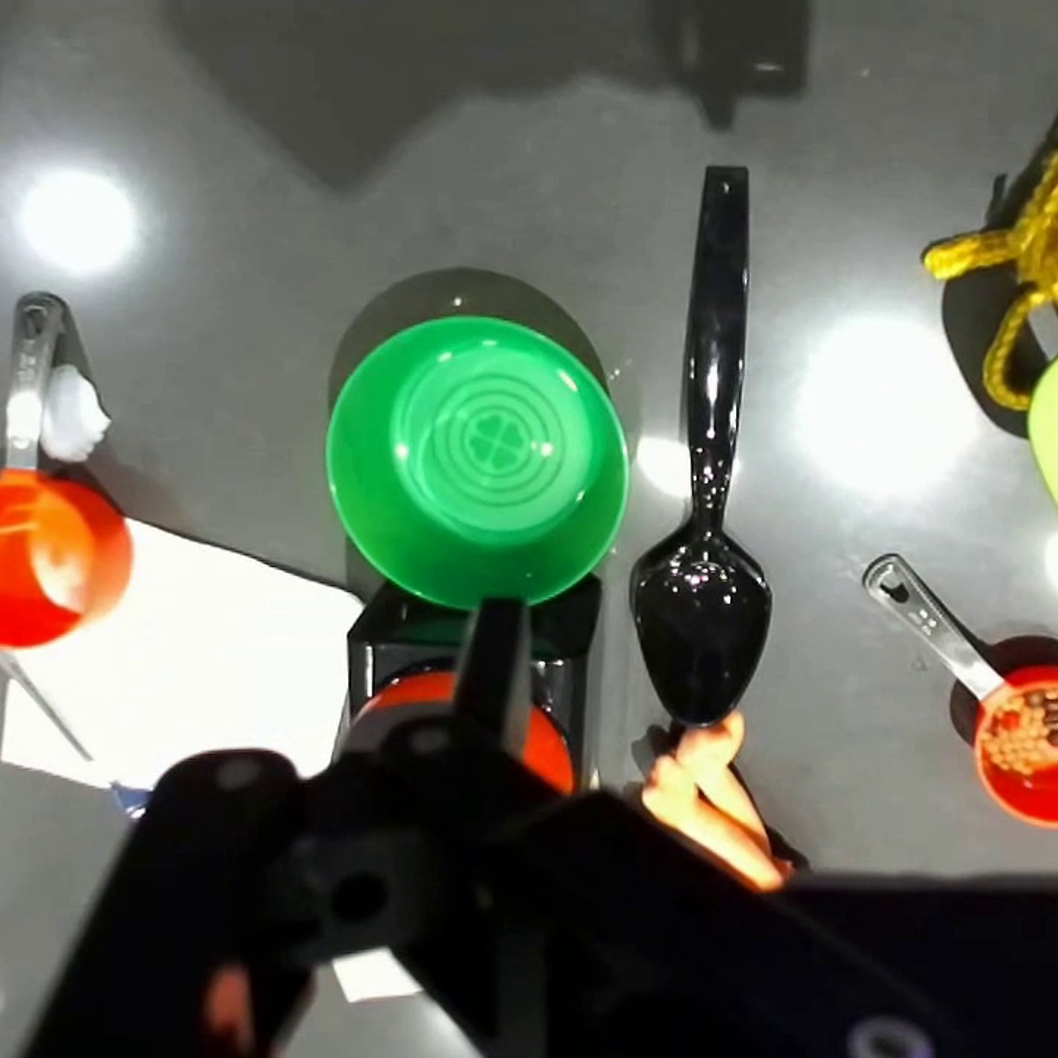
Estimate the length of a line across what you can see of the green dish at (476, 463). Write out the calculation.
Real span ≈ 11.9 cm
Edge pixels: (328, 477), (625, 446)
Span in pixels = √((625 - 328)² + (477 - 446)²) = 299 px
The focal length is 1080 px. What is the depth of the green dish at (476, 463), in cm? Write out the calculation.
Distance from the camera = focal length · real span / span in pixels = 1080 · 11.9 / 299 = 43.0 cm
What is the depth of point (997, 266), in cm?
42.1
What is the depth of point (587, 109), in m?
0.41
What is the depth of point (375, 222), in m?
0.44
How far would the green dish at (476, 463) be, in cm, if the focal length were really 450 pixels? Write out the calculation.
Distance from the camera = focal length · real span / span in pixels = 450 · 11.9 / 299 = 17.9 cm
